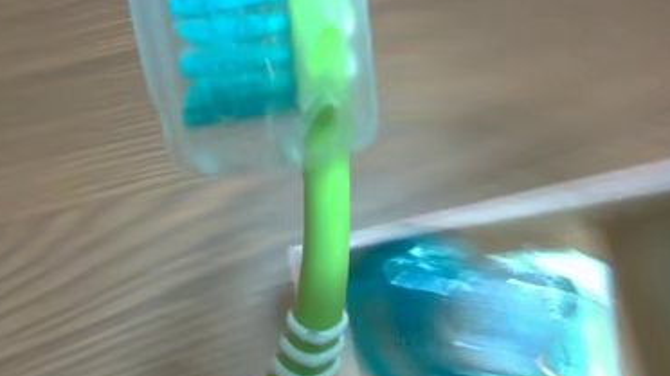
Question: camera to point (512, 150) distance pls
Use meters. Number only.
Answer: 0.366

Question: Point (420, 74) is how far from the camera, in meters? Number only.
Answer: 0.372

Question: Tell me the distance between the camera and point (47, 20). Use meters. Number only.
Answer: 0.349

Question: Estimate the camera's range to point (267, 198). Use meters. Number only.
Answer: 0.337

Question: So how far is point (267, 198) from point (445, 29), in meters? Number only.
Answer: 0.156

Question: Could you estimate how far point (445, 29) is from the camera, in meters? Number only.
Answer: 0.382

